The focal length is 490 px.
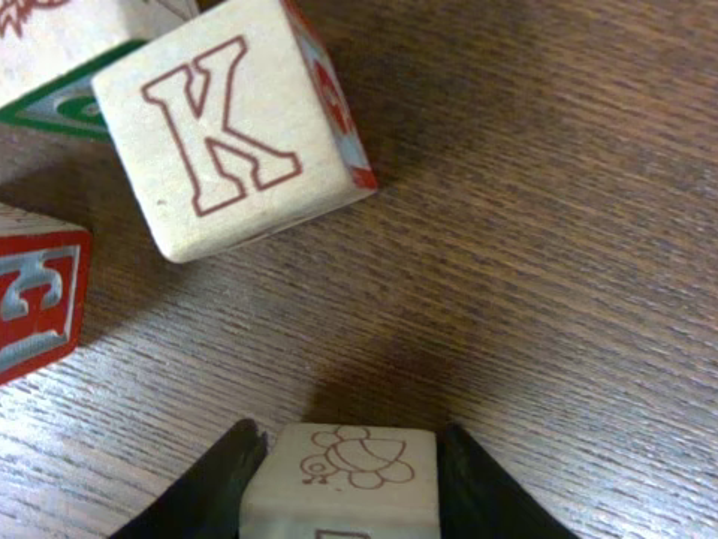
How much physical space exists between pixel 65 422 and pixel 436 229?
0.323 ft

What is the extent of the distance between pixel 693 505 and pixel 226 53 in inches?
4.48

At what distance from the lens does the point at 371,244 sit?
0.097 meters

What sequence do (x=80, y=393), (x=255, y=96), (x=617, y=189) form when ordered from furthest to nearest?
(x=80, y=393), (x=617, y=189), (x=255, y=96)

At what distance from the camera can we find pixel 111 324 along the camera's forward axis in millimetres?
108

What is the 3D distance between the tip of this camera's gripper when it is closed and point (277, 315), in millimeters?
30

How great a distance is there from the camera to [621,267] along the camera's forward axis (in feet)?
0.294

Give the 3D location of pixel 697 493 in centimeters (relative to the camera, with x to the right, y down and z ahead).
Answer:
(6.4, 4.2, 9.3)

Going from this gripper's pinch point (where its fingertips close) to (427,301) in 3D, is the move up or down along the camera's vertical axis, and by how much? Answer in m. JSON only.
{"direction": "up", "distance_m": 0.028}

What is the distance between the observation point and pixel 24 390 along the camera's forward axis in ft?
0.377

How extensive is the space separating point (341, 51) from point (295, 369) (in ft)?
0.211

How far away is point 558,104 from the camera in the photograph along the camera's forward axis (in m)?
0.088

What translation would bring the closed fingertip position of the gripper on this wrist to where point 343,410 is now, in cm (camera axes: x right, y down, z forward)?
(-0.1, -0.5, 0.8)

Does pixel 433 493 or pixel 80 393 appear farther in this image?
pixel 80 393

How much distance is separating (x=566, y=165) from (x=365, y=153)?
0.121ft

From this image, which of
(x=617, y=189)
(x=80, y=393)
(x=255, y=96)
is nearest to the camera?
(x=255, y=96)

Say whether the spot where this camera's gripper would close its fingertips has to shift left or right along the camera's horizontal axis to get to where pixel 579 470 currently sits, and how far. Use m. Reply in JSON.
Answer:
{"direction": "right", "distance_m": 0.046}

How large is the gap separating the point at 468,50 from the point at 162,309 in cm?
8.2

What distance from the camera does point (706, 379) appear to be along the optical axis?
90mm

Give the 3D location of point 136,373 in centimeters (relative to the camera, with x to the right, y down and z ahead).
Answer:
(-5.1, 2.4, 10.9)

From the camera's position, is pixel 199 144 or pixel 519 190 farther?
pixel 519 190

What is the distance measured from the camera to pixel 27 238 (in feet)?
0.295

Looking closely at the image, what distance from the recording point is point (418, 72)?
0.298 ft

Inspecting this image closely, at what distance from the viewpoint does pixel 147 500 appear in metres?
0.113

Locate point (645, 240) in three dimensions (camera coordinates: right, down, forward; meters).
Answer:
(0.052, -0.005, 0.089)

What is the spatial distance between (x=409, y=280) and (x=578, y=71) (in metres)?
0.048
